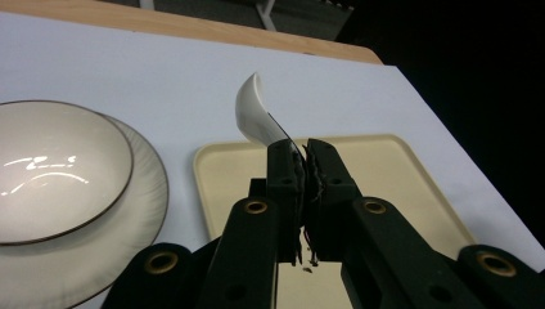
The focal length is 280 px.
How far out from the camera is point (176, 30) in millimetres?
456

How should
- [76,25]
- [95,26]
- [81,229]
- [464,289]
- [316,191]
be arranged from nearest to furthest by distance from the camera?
1. [464,289]
2. [316,191]
3. [81,229]
4. [76,25]
5. [95,26]

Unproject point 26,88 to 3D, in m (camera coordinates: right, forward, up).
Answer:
(-0.252, 0.284, 0.068)

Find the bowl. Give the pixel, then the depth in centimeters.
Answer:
(57, 169), 23.6 centimeters

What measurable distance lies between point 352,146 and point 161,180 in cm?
29.4

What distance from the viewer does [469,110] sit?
0.888m

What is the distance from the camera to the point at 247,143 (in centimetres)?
34.3

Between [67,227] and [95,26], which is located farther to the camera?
[95,26]

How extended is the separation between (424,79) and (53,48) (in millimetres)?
1120

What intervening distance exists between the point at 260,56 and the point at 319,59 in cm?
14.0

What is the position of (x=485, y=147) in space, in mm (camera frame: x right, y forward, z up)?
(649, 836, 20)

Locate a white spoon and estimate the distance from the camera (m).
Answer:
(257,116), 0.145 m

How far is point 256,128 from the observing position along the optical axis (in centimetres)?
15.1

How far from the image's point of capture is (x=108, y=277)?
0.201 metres

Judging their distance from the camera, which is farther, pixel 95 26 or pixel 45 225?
pixel 95 26

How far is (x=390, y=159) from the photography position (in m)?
0.458

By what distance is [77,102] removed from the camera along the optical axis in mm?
297

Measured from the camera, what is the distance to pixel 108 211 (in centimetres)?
20.0

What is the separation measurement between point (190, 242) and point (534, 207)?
885 millimetres
